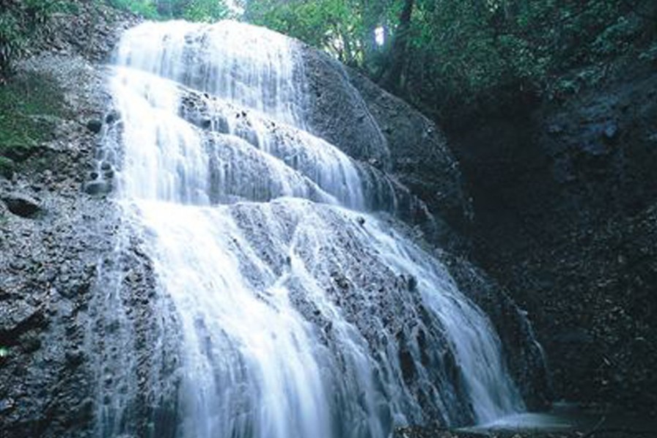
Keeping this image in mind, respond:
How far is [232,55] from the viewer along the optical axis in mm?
11769

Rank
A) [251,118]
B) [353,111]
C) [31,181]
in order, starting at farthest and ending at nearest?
[353,111], [251,118], [31,181]

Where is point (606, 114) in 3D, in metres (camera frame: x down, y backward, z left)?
(-2.11, -10.68, -5.62)

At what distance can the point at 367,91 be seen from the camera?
1263 cm

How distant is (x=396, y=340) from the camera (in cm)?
619

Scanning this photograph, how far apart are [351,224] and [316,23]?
10.6 m

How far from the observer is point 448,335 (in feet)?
23.1

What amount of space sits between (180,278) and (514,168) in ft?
29.0

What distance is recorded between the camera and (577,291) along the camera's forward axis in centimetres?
994

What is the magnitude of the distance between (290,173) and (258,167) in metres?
0.62

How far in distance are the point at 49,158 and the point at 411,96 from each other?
9.63 m

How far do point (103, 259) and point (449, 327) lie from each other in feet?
14.8

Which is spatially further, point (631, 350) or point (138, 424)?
point (631, 350)

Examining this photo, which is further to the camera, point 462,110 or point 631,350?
point 462,110

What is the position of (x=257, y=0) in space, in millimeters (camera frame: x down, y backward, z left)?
(-9932, -24004, 3211)

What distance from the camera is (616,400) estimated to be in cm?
839

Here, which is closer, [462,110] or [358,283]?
[358,283]

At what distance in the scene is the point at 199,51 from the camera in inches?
449

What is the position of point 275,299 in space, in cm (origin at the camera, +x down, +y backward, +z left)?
(87, -568, 57)

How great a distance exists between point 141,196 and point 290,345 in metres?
2.93

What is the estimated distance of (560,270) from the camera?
10.4 m

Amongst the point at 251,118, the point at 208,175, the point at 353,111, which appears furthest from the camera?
the point at 353,111

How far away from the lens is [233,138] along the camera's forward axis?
8330mm
